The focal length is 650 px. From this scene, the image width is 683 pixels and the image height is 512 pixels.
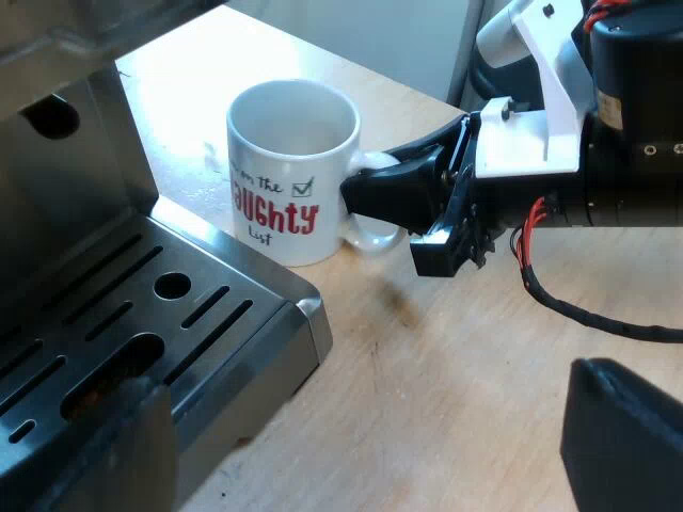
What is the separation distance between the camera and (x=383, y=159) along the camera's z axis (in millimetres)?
386

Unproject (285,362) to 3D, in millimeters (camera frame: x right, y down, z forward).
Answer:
(-34, 47, 336)

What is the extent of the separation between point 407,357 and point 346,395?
0.05 m

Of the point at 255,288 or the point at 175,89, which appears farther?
the point at 175,89

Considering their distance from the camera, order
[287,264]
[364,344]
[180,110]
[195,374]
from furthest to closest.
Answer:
[180,110]
[287,264]
[364,344]
[195,374]

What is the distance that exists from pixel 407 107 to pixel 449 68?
0.78 m

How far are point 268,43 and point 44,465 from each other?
0.59 meters

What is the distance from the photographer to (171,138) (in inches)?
20.25

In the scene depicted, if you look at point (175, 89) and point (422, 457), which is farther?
point (175, 89)

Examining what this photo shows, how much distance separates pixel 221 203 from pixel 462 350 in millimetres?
202

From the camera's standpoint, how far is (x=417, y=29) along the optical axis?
1269 millimetres

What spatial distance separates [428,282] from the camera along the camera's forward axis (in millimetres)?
438

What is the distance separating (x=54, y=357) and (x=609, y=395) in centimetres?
27.5

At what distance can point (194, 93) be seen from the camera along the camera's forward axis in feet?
1.83

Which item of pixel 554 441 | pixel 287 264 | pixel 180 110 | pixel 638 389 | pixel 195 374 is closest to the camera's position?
pixel 638 389

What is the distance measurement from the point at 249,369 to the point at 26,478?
0.24 m

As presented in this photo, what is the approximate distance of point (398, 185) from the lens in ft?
1.19

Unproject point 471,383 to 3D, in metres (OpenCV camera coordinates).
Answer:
(0.072, 0.066, 0.387)

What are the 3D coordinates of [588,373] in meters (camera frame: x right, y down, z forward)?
(0.040, 0.017, 0.109)

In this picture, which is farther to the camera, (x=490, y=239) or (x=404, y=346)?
(x=404, y=346)

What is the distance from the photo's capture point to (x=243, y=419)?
325mm

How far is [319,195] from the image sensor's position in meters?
0.38

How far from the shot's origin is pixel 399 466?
348mm
